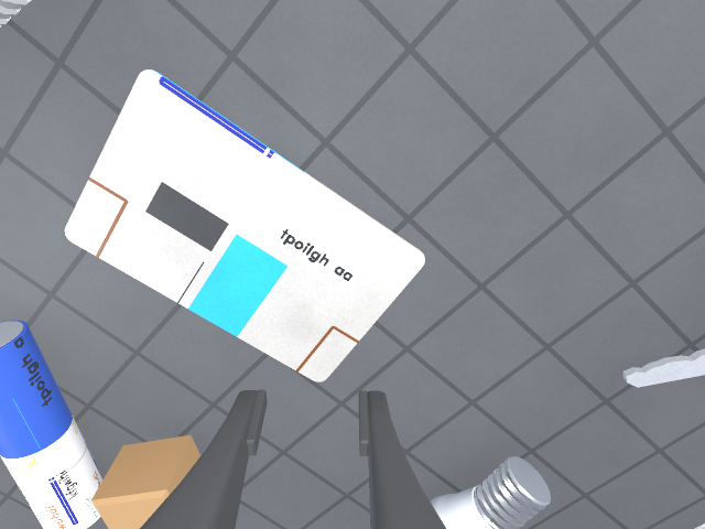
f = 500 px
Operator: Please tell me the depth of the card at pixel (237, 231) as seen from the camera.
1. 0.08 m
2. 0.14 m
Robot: 2.
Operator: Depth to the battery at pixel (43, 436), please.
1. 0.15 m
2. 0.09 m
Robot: 1.
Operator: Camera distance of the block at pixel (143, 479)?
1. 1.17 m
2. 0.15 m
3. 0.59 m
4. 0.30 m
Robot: 2.
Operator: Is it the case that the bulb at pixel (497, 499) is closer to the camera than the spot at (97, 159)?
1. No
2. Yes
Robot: 1.
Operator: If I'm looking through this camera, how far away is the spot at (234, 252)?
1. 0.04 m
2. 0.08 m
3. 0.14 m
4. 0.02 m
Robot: 3.
